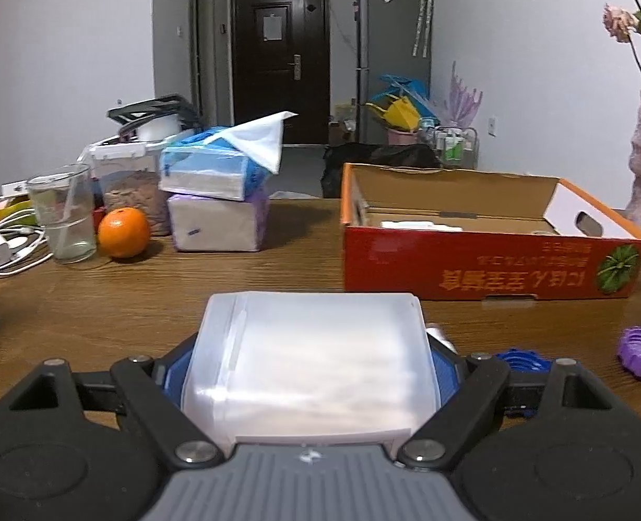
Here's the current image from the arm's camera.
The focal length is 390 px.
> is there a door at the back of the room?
Yes, there's a dark door in the background.
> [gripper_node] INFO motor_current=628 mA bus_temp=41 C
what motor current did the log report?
628 mA
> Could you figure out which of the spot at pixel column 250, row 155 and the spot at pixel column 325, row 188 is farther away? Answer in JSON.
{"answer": "spot at pixel column 325, row 188"}
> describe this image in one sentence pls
A black and grey gripper is around a translucent white plastic container at a wooden table that also holds an open red cardboard box, tissue packs, a glass and an orange fruit, with a dark door in the background.
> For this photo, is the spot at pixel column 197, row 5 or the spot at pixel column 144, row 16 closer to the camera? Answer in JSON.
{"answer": "spot at pixel column 144, row 16"}
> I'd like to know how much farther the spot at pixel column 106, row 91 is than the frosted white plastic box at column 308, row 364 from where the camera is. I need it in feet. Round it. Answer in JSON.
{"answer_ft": 7}
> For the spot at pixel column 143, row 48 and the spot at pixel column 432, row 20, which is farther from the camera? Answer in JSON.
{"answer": "spot at pixel column 432, row 20"}
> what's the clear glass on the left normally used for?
It's normally used for drinking water or other drinks.
